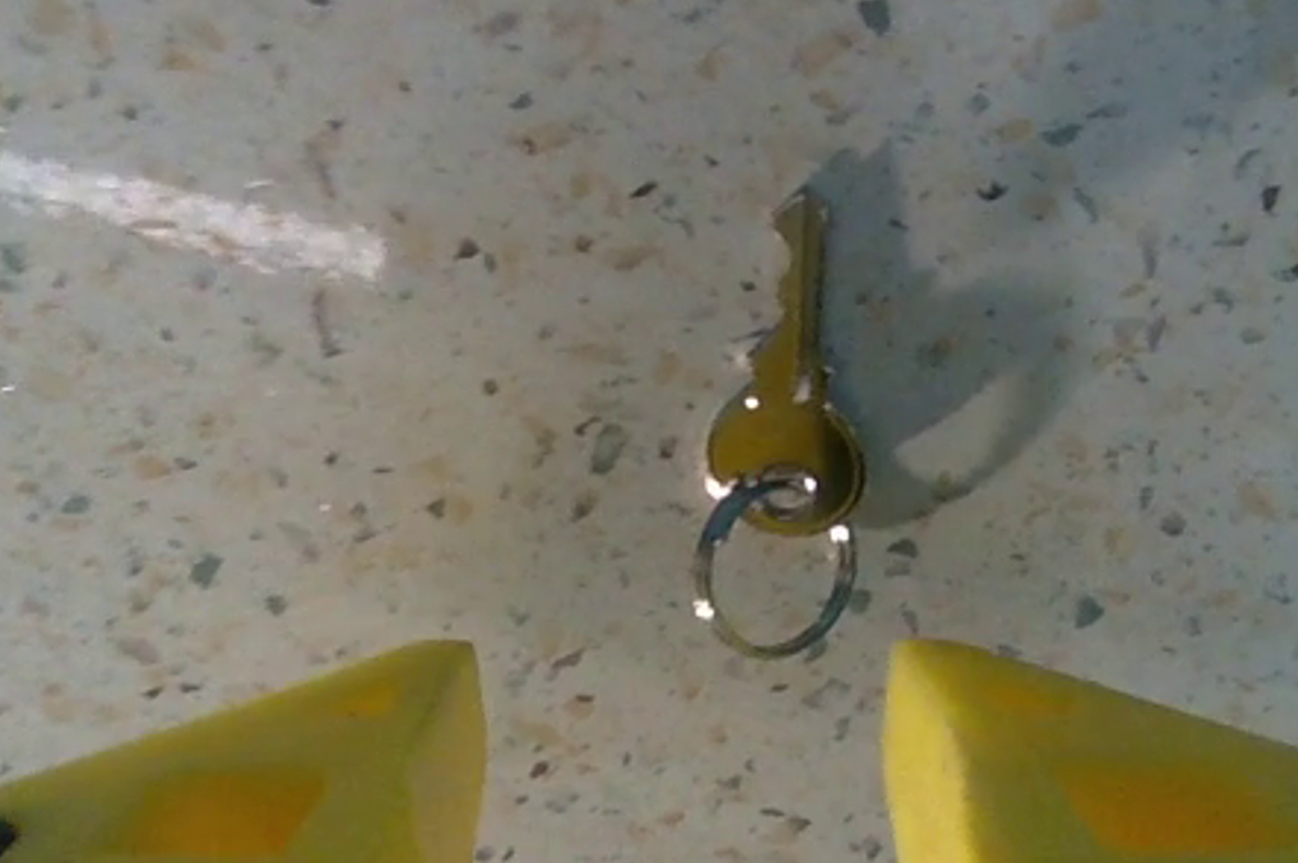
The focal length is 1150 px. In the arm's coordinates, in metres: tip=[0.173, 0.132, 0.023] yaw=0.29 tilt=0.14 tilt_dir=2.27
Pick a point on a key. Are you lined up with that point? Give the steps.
Key: pixel (782, 427)
Where the gripper would land: (690, 590)
Offset right in the picture ≈ 0.008 m
Offset up in the picture ≈ 0.017 m
Picture right, in the arm's axes = (cos(yaw), sin(yaw)) = (cos(0.29), sin(0.29)) = (0.958, 0.286)
Picture up, in the arm's axes = (-sin(yaw), cos(yaw)) = (-0.286, 0.958)
Move = offset right * picture right + offset up * picture up = 0.008 * (0.958, 0.286) + 0.017 * (-0.286, 0.958) = (0.003, 0.019) m
Target = tip + move = (0.173, 0.132) + (0.003, 0.019) = (0.176, 0.151) m
Length of the move = sqrt(0.003^2 + 0.019^2) = 0.019 m
Lined up (within 0.02 m)? 0.019 < 0.02, so yes
